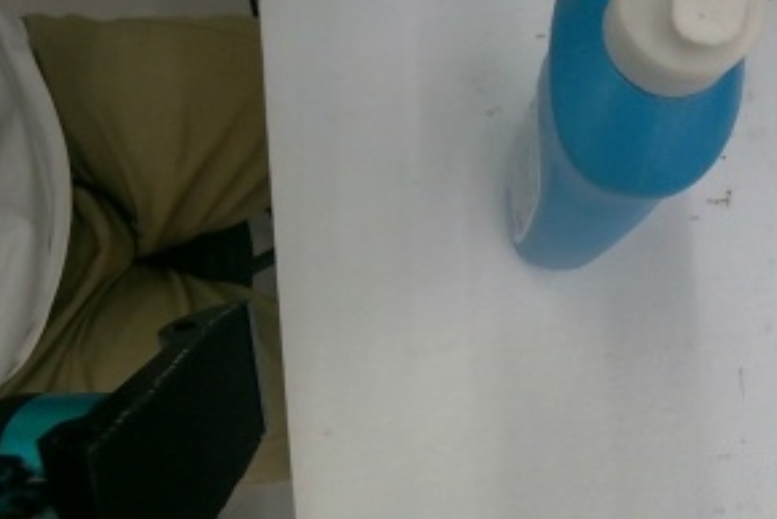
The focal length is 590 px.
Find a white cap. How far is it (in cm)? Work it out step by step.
Location: (684, 9)
Edge pixels: (603, 29), (759, 29)
Size in the image = 759 − 603 = 156 px
True size ≈ 3.2 cm
Distance = focal length × true size ÷ size in the image = 590 × 3.2 ÷ 156 = 12.1 cm
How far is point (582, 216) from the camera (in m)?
0.195
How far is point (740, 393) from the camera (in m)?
0.299
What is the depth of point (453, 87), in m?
0.315
